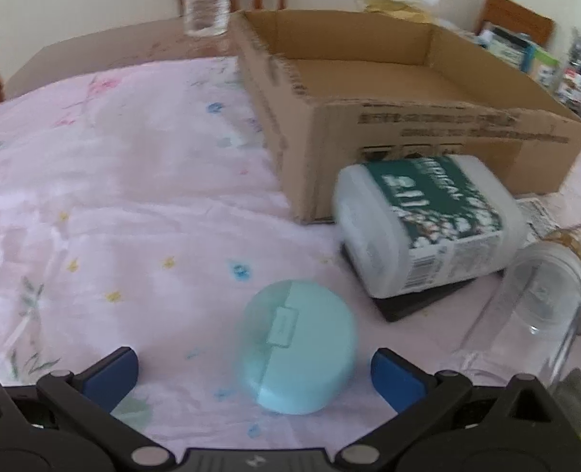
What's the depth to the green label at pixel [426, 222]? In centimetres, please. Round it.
14 cm
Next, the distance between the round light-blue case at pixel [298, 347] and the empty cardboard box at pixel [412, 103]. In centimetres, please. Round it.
12 cm
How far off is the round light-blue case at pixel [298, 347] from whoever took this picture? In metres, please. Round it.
0.13 m
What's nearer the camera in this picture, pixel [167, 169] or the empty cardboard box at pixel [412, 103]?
the empty cardboard box at pixel [412, 103]
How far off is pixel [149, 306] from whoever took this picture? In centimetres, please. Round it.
16 cm
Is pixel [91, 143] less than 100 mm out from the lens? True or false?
false
